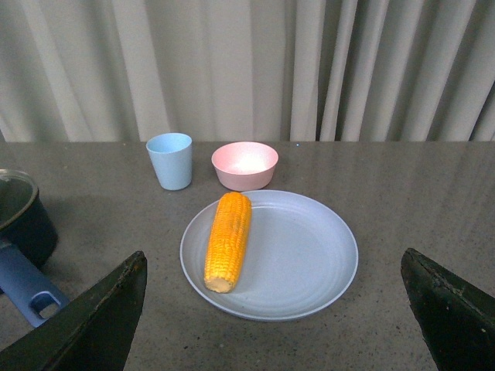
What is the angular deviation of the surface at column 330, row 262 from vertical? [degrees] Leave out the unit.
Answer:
73
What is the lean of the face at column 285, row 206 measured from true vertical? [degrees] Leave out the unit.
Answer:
46
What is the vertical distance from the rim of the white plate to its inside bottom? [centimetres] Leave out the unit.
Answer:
2.6
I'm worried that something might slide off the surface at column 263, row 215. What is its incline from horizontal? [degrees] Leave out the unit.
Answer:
7
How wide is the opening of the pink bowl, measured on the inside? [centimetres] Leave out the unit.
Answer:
10.6
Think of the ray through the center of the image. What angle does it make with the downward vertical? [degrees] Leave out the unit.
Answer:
57
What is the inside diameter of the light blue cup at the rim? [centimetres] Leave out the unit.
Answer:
7.0
